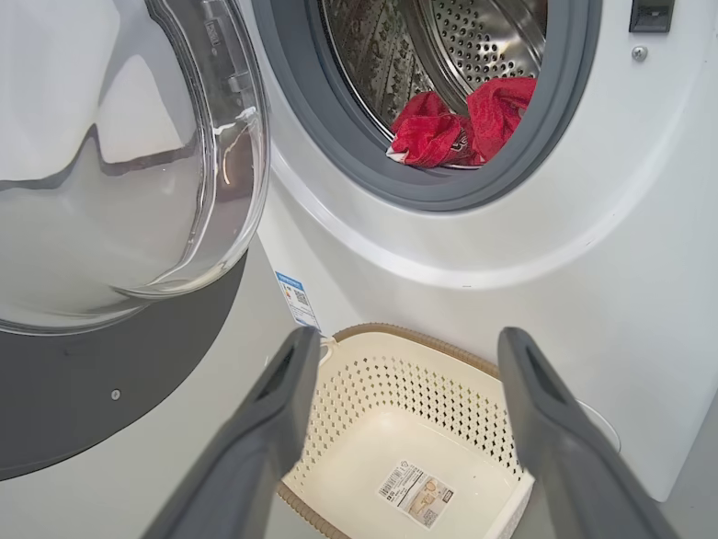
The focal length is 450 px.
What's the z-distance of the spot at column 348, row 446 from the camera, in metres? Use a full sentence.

The spot at column 348, row 446 sits 0.622 m from the camera.

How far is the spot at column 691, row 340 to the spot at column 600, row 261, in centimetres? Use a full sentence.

distance from the spot at column 691, row 340 to the spot at column 600, row 261 is roughly 9.2 cm

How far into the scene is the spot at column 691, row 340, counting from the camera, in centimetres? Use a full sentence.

The spot at column 691, row 340 is at a depth of 32.4 cm.

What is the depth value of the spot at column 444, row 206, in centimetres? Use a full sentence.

From the viewpoint of this photo, the spot at column 444, row 206 is 45.0 cm away.

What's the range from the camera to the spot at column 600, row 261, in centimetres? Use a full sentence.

Looking through the camera, the spot at column 600, row 261 is about 34.3 cm away.

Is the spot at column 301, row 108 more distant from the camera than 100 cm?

nope

